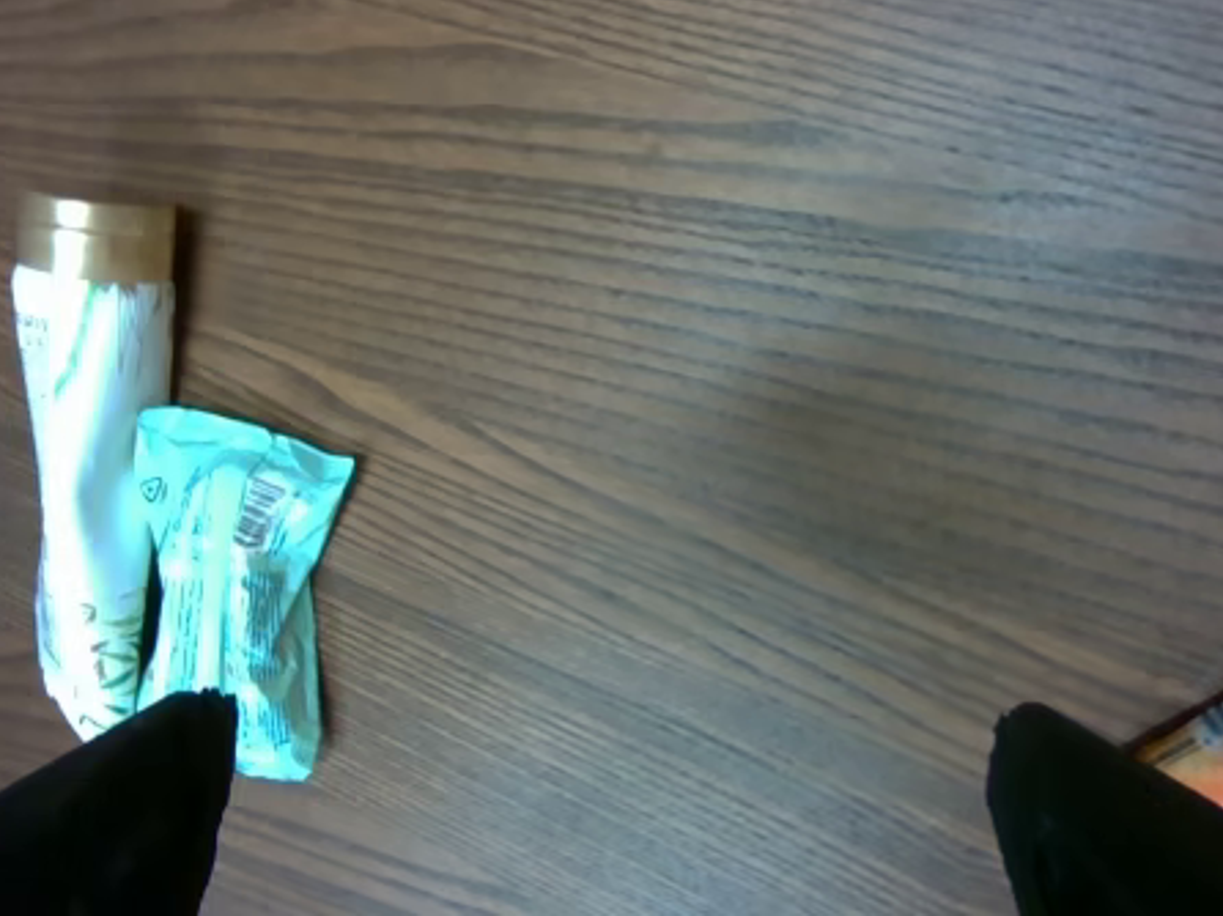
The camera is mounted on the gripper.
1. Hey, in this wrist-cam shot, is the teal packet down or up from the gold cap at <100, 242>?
down
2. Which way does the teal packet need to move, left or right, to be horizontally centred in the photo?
right
